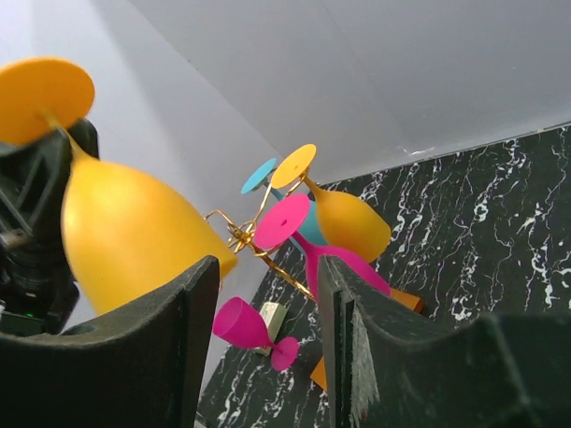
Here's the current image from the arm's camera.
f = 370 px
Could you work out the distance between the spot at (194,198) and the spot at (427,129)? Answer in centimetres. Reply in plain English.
The segment joining the spot at (194,198) and the spot at (427,129) has a length of 58.9 centimetres.

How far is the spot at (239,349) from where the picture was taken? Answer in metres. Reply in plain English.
The range from the camera to the spot at (239,349) is 0.886 metres.

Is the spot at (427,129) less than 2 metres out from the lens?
Yes

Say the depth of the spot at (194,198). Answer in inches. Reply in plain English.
The distance between the lens and the spot at (194,198) is 37.6 inches.

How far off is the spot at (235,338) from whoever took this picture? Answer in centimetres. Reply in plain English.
In this image, the depth of the spot at (235,338) is roughly 67.2 centimetres.

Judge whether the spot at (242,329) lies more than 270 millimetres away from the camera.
Yes

